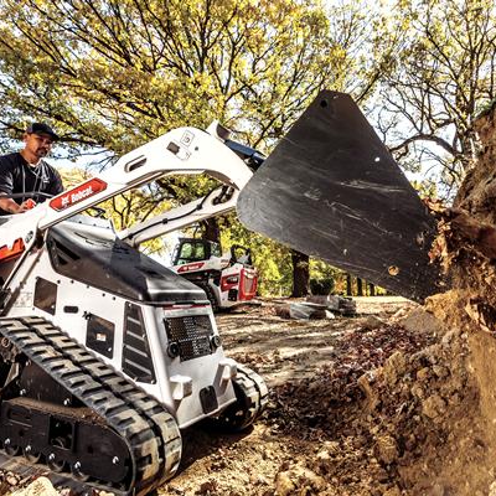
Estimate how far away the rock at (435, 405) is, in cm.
317.8
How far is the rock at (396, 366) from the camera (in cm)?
387.3
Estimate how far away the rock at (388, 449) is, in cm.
291.4
